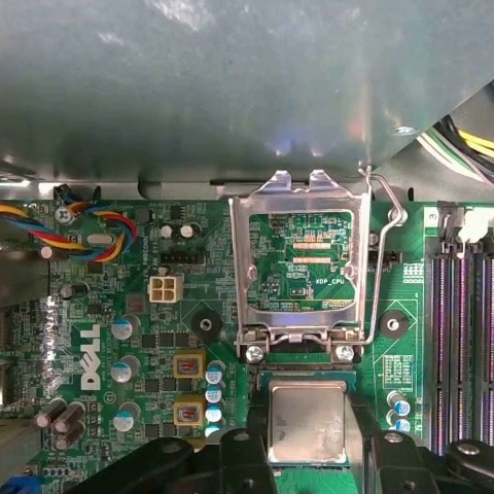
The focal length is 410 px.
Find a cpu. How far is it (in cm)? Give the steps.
Pixel: (307, 422)
Endpoints: (307, 381), (307, 462)
Size in pixels = 462 − 381 = 81 px
Real size ≈ 3.2 cm
Distance from the camera = focal length × real size / size in pixels = 410 × 3.2 / 81 = 16.2 cm
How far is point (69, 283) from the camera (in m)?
0.16
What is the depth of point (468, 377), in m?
0.16
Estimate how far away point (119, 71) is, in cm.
6.3
